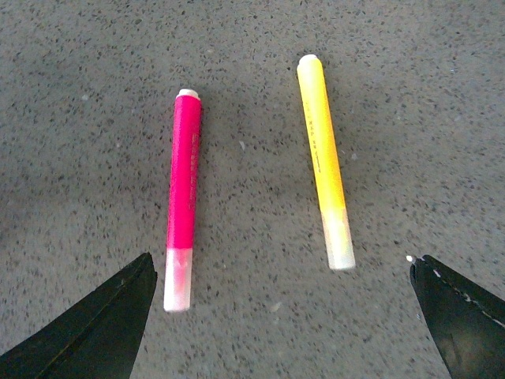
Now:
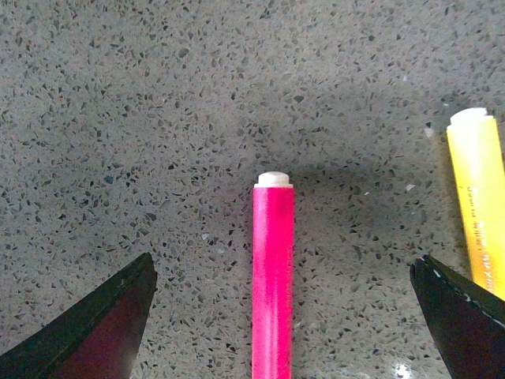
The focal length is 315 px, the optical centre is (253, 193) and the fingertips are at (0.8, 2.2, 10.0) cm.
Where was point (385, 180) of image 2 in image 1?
[260, 101]
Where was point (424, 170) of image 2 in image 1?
[285, 96]
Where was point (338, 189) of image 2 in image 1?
[231, 106]
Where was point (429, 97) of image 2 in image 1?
[289, 52]
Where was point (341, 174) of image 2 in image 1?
[233, 96]
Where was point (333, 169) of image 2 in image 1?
[228, 93]
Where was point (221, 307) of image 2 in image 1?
[152, 179]
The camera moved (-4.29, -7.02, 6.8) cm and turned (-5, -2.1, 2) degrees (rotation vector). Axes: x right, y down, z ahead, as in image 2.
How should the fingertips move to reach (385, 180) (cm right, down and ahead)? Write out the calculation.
Match in image 1: (260, 101)
Lens distortion: small
With the camera's turn undone = (260, 101) rotated by (5, 2.1, -2) degrees = (268, 70)
Disparity in x = 268 − 385 = -117 px
Pixels from centre = 268 − 253 = 15 px
Depth = (focal length × move right − pixels from centre × move ahead) ÷ disparity = (315 × (-4.29) − 15 × 6.8) ÷ (-117) = (-1351.35 − 102) ÷ (-117) = -1453.35 ÷ (-117) = 12.4 cm
Right of the camera = (x − centre x) × depth ÷ focal length = (385 − 253) × 12.4 ÷ 315 = 5.2 cm
Down from the camera = (y − centre y) × depth ÷ focal length = (180 − 193) × 12.4 ÷ 315 = -0.5 cm
Offset = (right, down, depth) − fingertips = (5.2, -0.5, 12.4) − (0.8, 2.2, 10.0) = (4.4, -2.7, 2.4) cm
Between the fingers? no
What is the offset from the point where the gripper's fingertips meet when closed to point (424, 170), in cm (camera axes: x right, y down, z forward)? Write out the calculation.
Match in image 1: (285, 96)
Lens distortion: small
With the camera's turn undone = (285, 96) rotated by (5, 2.1, -2) degrees = (294, 63)
Disparity in x = 294 − 424 = -130 px
Pixels from centre = 294 − 253 = 41 px
Depth = (focal length × move right − pixels from centre × move ahead) ÷ disparity = (315 × (-4.29) − 41 × 6.8) ÷ (-130) = (-1351.35 − 278.8) ÷ (-130) = -1630.15 ÷ (-130) = 12.5 cm
Right of the camera = (x − centre x) × depth ÷ focal length = (424 − 253) × 12.5 ÷ 315 = 6.8 cm
Down from the camera = (y − centre y) × depth ÷ focal length = (170 − 193) × 12.5 ÷ 315 = -0.9 cm
Offset = (right, down, depth) − fingertips = (6.8, -0.9, 12.5) − (0.8, 2.2, 10.0) = (6.0, -3.1, 2.5) cm
Between the fingers? no
